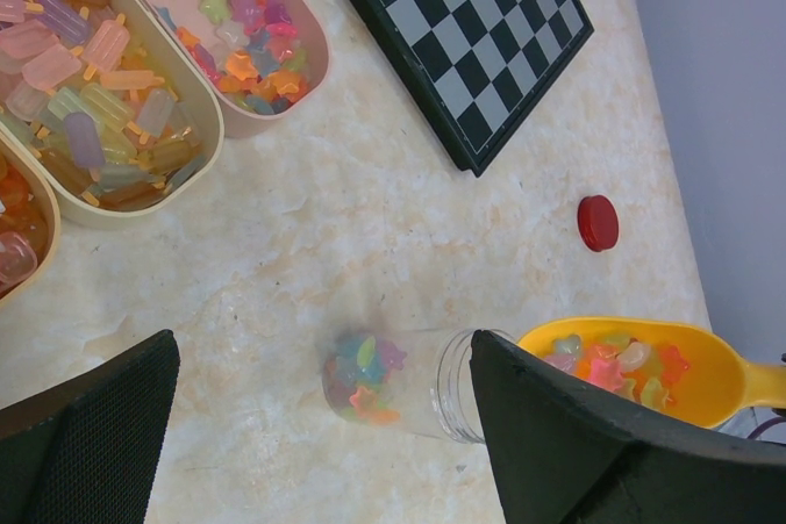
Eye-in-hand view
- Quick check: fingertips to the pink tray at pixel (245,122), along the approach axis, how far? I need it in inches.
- roughly 7.4 in
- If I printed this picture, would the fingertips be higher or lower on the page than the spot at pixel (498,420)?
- higher
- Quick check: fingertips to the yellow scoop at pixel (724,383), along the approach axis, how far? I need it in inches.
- roughly 1.8 in
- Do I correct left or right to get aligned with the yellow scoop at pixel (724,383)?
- right
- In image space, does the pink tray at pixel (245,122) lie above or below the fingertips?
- above
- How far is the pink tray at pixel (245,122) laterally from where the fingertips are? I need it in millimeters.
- left 48 mm
